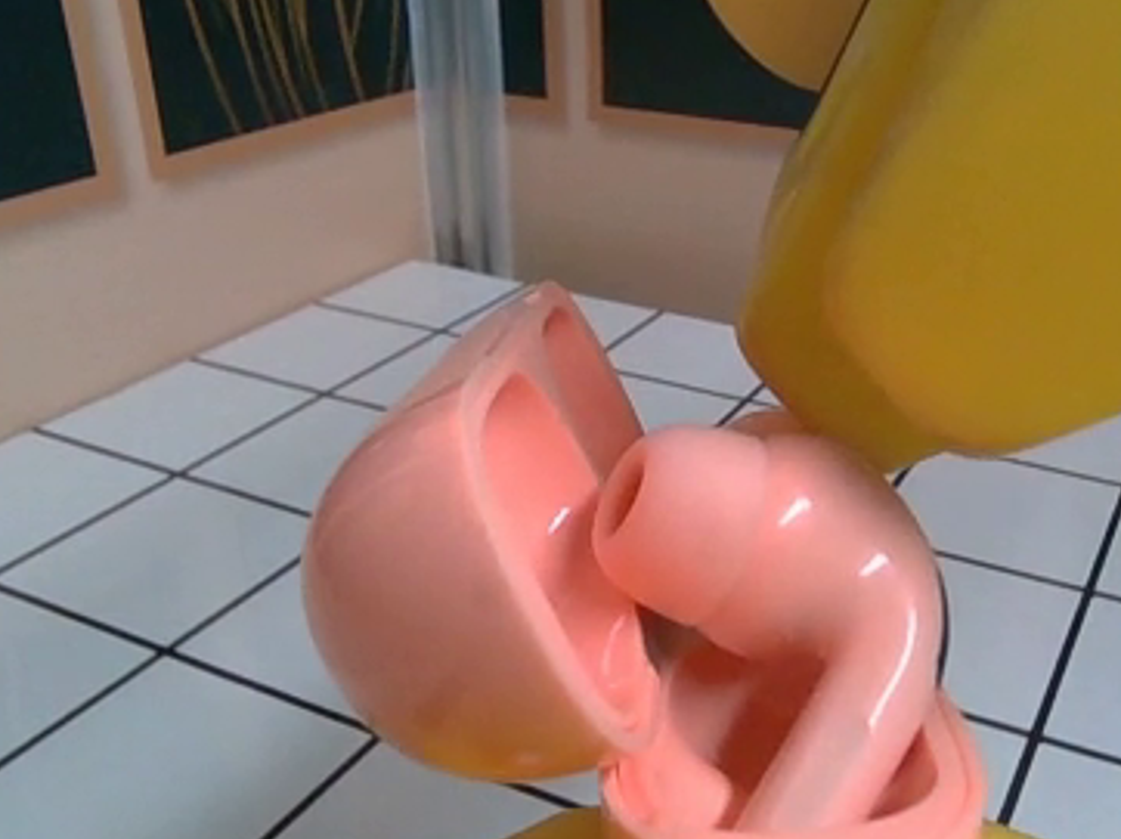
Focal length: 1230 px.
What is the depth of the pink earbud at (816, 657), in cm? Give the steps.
Actual size ≈ 2.4 cm
Endpoints: (698, 428), (884, 788)
Apparent size = √((884 - 698)² + (788 - 428)²) = 405 px
Distance from the camera = focal length · actual size / apparent size = 1230 · 2.4 / 405 = 7.3 cm
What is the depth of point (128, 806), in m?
0.380
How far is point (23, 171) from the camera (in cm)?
57.2
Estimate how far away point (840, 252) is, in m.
0.072
